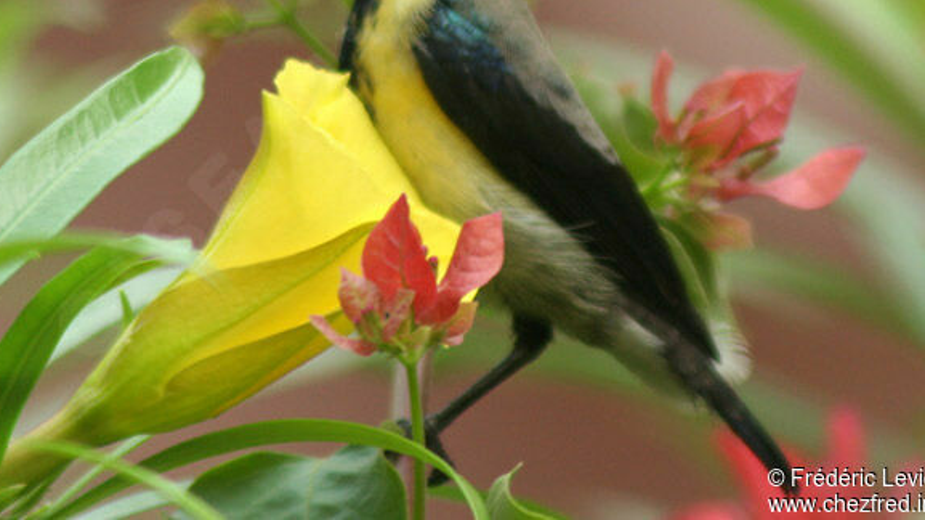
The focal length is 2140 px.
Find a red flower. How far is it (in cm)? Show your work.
Pixel: (746, 138)
Edges: (653, 90), (845, 186)
Size in pixels = √((845 − 653)² + (186 − 90)²) = 215 px
Real size ≈ 2.3 cm
Depth = focal length × real size ÷ size in pixels = 2140 × 2.3 ÷ 215 = 22.9 cm
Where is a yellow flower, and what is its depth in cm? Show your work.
Pixel: (247, 275)
Edges: (7, 483), (375, 134)
Size in pixels = √((375 − 7)² + (483 − 134)²) = 507 px
Real size ≈ 4.9 cm
Depth = focal length × real size ÷ size in pixels = 2140 × 4.9 ÷ 507 = 20.7 cm
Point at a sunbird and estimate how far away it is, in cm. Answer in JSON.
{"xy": [499, 92], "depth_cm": 23.8}
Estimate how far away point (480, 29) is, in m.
0.24
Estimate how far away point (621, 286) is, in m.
0.24
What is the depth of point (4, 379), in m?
0.20
